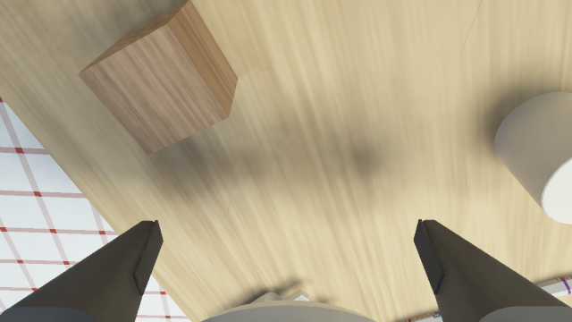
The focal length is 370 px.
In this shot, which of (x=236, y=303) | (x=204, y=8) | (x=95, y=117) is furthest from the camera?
(x=236, y=303)

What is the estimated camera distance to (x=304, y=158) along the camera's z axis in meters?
0.145

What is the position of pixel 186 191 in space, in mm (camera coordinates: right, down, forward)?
(-42, 13, 154)

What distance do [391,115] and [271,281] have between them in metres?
0.105

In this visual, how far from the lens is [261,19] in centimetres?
11.5

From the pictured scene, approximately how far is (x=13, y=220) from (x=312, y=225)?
13.2 centimetres

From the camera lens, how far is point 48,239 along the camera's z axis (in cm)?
16.9

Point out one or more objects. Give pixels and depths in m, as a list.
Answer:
- cube [164,80]: 0.096 m
- cylinder [541,151]: 0.117 m

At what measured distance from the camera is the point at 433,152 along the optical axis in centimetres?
14.4

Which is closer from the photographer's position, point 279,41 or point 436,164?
point 279,41

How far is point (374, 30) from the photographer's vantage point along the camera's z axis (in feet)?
0.385

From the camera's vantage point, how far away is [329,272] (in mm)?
185

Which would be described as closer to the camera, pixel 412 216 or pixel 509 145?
pixel 509 145

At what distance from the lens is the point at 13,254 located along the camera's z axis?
0.175 m

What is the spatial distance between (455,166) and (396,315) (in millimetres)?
103

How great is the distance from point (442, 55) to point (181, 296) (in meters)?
0.168

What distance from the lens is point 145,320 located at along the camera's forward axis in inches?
8.17

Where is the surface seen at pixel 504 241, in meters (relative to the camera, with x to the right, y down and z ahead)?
(0.103, 0.038, 0.174)
